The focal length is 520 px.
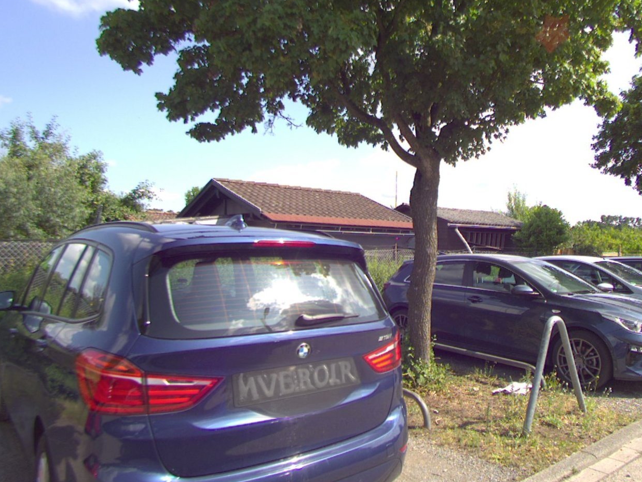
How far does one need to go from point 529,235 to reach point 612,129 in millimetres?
4482

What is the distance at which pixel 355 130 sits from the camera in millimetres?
5849

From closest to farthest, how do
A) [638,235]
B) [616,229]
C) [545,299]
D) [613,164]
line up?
[545,299]
[613,164]
[638,235]
[616,229]

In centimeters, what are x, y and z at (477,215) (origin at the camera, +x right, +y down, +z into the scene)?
(573, -89, 1840)

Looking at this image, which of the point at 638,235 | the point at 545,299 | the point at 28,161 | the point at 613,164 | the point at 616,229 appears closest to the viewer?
the point at 545,299

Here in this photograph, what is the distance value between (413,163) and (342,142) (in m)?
0.94

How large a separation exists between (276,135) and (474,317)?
340cm

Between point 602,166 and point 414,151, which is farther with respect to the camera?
point 602,166

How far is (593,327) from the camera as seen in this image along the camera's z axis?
5.40 m

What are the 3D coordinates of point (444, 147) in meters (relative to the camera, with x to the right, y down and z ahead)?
(1.31, -0.95, 5.36)

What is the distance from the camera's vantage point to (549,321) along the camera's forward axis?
227 inches

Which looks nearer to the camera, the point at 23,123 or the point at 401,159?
the point at 401,159

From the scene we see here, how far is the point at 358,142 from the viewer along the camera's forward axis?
5833 mm

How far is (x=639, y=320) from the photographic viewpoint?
5.12 m

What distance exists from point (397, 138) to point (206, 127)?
6.69 feet

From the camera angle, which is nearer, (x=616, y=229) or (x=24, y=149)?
(x=24, y=149)

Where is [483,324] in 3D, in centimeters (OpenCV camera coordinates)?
(211, 104, 647)

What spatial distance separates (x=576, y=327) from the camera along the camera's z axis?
585cm

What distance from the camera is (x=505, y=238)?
18.2 m

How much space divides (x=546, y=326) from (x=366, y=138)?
296cm

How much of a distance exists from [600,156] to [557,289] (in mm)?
12608

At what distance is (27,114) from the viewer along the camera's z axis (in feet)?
55.3

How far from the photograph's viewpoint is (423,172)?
5424mm
